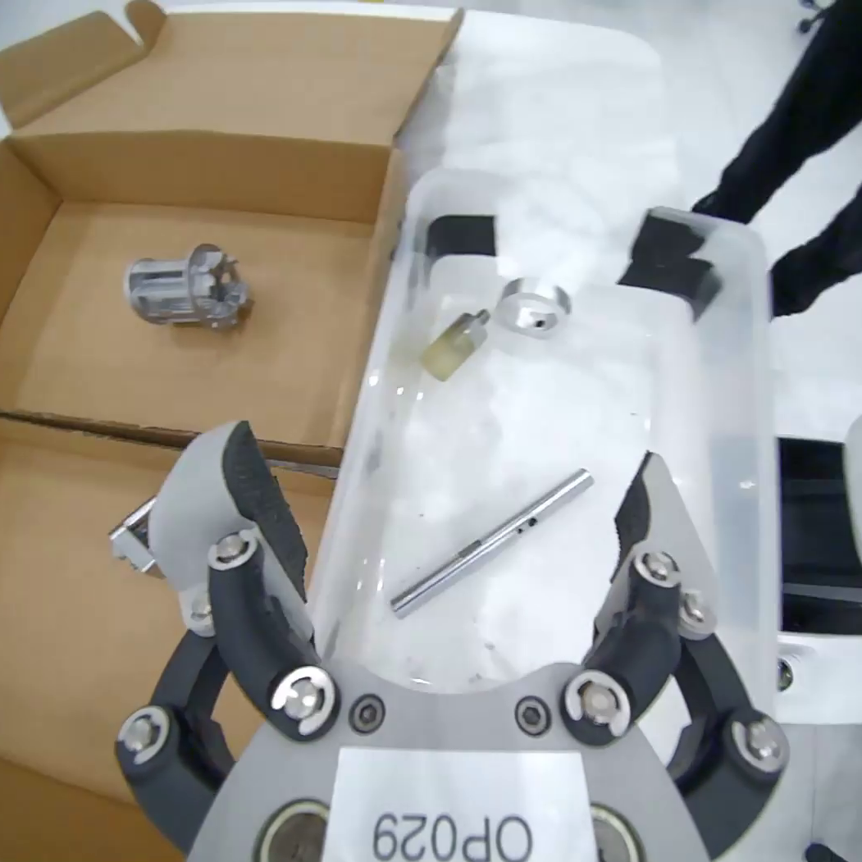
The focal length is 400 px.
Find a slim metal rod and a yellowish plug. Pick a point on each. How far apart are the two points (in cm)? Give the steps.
Slim metal rod: pixel (497, 540), depth: about 25.8 cm
Yellowish plug: pixel (455, 344), depth: about 27.2 cm
Gap in the image plane: about 13.4 cm
Depth gap = 27.2 - 25.8 = 1.4 cm
Distance = sqrt(gap in the image plane^2 + depth gap^2) = sqrt(13.4^2 + 1.4^2) = 13.5 cm
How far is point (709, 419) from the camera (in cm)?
28.6
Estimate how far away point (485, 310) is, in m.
0.29
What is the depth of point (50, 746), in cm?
21.6
